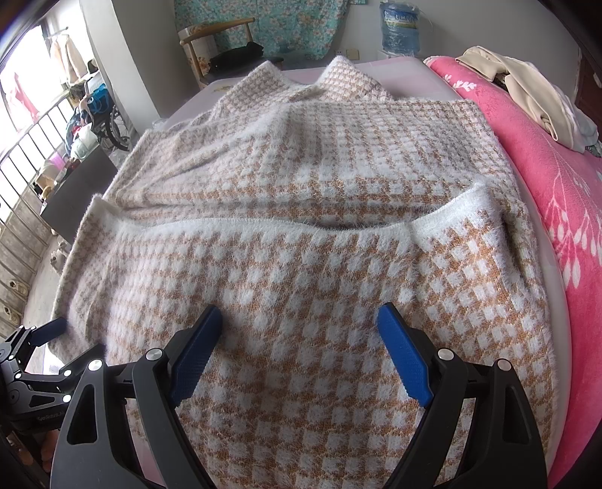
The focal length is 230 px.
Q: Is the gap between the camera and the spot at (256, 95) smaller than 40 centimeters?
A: Yes.
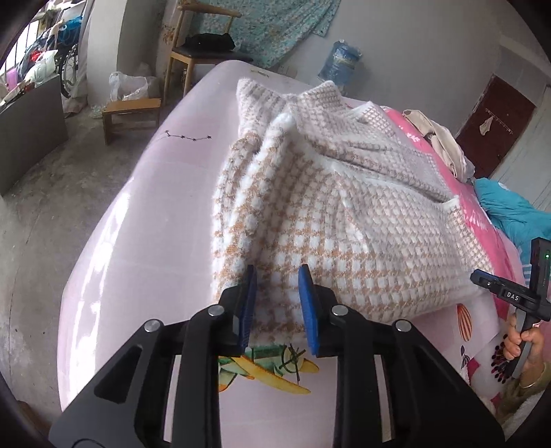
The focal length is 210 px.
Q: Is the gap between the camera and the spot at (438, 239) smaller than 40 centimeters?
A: Yes.
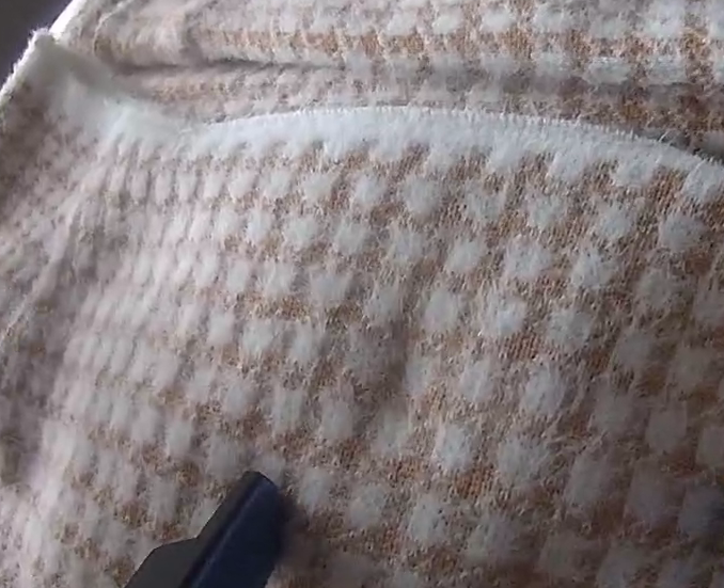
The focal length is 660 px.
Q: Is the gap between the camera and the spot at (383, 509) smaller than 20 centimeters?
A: Yes.
